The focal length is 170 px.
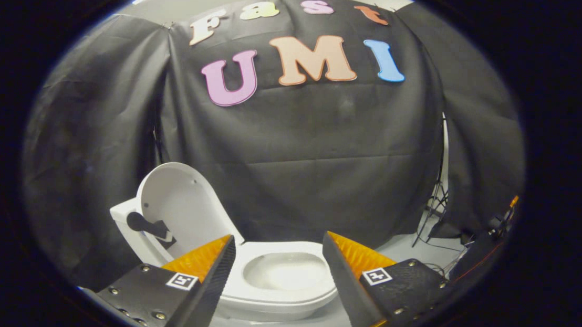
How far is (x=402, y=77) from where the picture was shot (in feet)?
2.078

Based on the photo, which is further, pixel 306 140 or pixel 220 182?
pixel 220 182

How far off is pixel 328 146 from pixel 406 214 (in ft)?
2.171

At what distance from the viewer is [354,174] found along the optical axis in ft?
2.510

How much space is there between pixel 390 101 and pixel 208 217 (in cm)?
98.5

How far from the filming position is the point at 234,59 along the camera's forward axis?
729 millimetres

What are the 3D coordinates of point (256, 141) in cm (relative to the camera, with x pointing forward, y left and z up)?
(82.1, 16.9, 12.5)

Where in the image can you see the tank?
(123, 219)

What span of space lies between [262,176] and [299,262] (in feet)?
1.616

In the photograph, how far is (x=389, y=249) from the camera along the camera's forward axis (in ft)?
2.752

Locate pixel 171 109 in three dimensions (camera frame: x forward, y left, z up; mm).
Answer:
(754, 660, 359)

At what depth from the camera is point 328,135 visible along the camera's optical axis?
764 millimetres

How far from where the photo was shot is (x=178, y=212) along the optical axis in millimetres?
441

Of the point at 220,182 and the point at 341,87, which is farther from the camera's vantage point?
the point at 220,182

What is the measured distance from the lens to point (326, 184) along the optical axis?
0.795 metres

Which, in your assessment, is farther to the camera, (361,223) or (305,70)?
(361,223)

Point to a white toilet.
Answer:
[279,296]

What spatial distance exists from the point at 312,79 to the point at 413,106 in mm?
527

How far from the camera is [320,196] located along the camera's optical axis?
31.82 inches

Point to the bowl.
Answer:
(286, 271)
